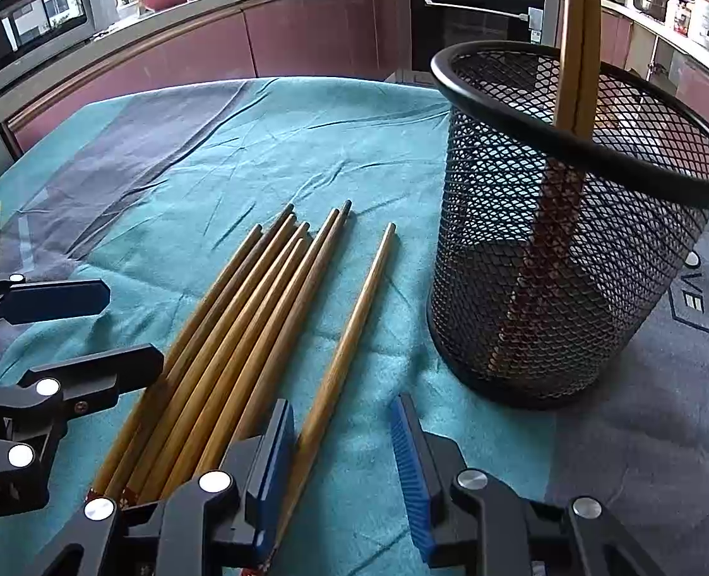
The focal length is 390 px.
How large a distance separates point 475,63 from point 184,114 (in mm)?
294

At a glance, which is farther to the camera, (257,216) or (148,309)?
(257,216)

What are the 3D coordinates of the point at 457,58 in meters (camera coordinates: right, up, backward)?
(0.030, 0.066, -0.095)

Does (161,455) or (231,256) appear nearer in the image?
(161,455)

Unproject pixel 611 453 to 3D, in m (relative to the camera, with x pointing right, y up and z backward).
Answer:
(0.093, -0.057, -0.107)

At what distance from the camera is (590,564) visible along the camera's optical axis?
0.047 meters

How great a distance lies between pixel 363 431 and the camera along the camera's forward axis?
12.3 cm

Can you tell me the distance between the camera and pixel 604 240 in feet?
0.233

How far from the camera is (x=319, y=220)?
19.6 cm

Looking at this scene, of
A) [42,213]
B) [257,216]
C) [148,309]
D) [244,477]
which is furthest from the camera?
[42,213]

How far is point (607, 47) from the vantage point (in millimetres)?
1448

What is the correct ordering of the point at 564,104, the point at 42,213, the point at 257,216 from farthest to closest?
the point at 42,213
the point at 257,216
the point at 564,104

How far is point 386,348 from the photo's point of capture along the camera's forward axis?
0.144 metres

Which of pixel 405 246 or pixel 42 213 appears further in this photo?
pixel 42 213

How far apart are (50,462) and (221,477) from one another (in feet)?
0.169

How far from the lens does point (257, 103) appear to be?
29.4 centimetres

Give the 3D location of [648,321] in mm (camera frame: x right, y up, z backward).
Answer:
(136, -13, -141)

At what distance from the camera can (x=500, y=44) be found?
10.4 centimetres

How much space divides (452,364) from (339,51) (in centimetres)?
173.0

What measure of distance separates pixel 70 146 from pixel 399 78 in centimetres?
225.9

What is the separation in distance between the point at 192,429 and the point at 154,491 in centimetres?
2.7

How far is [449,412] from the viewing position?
0.411 ft

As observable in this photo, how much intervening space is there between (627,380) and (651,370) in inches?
0.61
